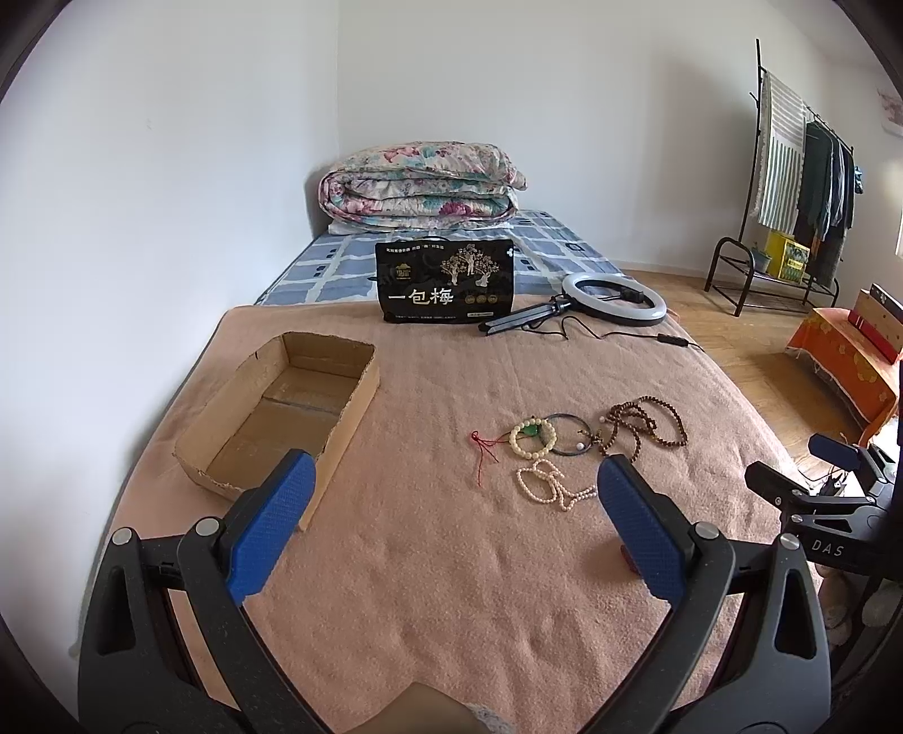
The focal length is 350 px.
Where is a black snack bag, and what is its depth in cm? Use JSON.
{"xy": [446, 288], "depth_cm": 59.8}
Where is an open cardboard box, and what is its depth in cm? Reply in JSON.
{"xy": [283, 407], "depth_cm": 43.1}
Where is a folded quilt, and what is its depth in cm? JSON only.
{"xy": [421, 189], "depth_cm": 114.3}
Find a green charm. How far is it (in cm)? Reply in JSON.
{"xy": [530, 430], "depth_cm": 42.4}
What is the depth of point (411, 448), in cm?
39.7
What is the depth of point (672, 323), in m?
0.672
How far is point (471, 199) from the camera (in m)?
1.191
